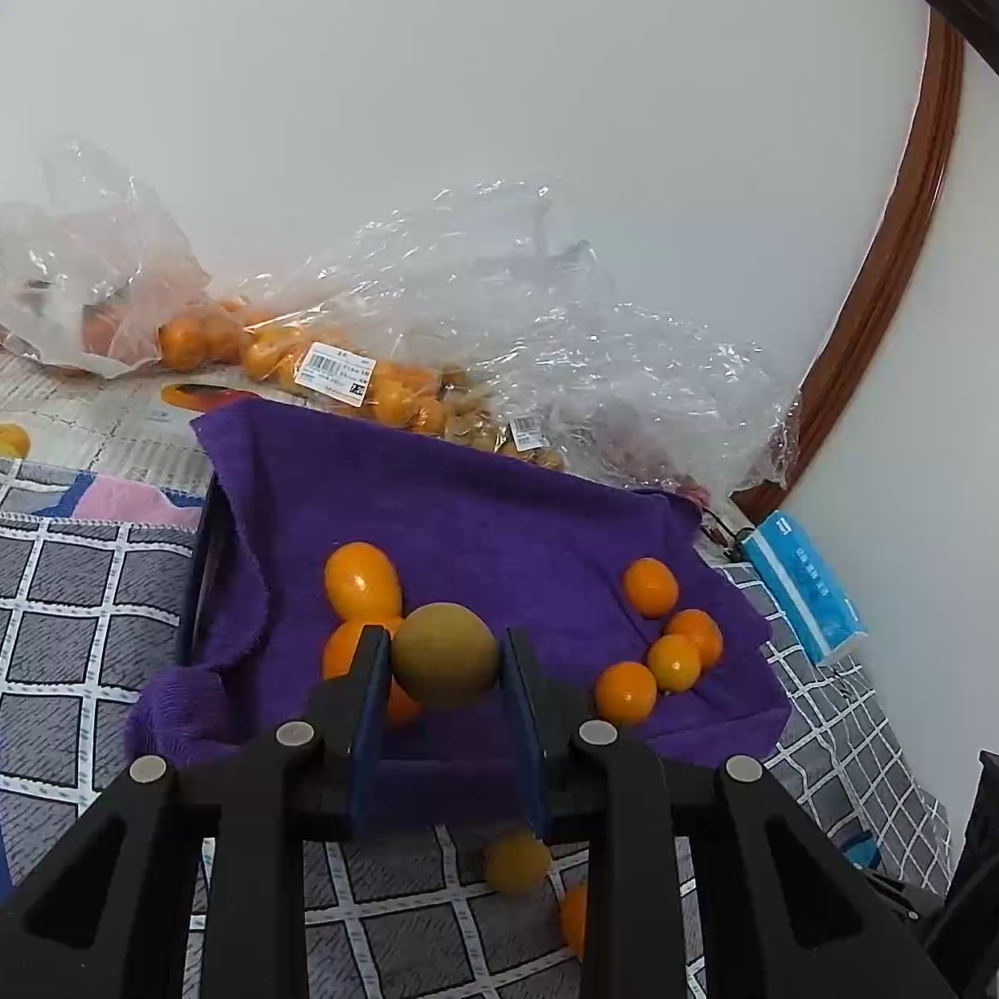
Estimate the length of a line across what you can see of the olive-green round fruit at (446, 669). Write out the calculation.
Physical span ≈ 2.5 cm
Edges: (446, 602), (446, 708)
Span in the image = 708 - 602 = 106 px
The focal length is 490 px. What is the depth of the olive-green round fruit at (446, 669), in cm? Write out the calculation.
Distance from the camera = focal length * physical span / span in the image = 490 * 2.5 / 106 = 11.6 cm
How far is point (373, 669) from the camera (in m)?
0.099
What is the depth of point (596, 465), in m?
0.408
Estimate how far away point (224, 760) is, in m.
0.069
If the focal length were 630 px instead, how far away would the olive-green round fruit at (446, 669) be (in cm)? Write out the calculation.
Distance from the camera = focal length * physical span / span in the image = 630 * 2.5 / 106 = 14.9 cm
